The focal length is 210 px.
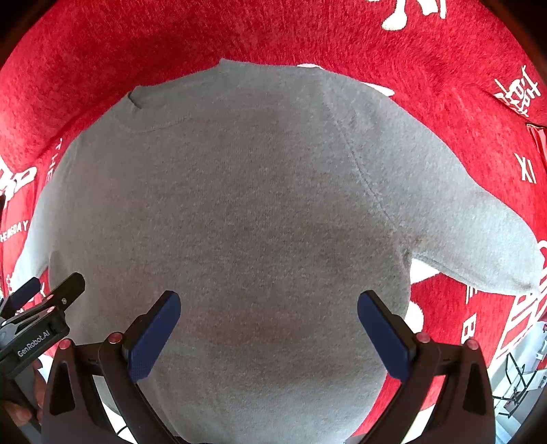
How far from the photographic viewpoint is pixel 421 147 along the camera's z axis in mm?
161

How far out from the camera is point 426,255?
0.517 feet

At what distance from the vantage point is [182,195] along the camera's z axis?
0.169m

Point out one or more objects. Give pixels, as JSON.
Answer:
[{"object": "wire rack", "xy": [516, 383]}]

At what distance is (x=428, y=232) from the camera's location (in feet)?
0.517

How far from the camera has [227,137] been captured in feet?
0.551

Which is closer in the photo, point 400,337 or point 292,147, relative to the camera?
point 400,337

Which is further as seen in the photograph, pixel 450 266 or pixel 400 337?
pixel 450 266

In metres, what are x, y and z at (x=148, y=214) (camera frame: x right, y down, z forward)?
(-0.112, -0.014, 0.171)

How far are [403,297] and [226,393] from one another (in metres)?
0.184

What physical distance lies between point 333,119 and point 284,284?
14.8 cm

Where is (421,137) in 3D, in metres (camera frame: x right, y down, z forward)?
(0.157, -0.096, 0.161)

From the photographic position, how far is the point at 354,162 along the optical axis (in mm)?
162

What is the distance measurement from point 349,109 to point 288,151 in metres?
0.077

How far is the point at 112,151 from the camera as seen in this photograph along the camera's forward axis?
180mm

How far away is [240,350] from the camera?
15.4 cm

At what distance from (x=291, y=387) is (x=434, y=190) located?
0.755ft
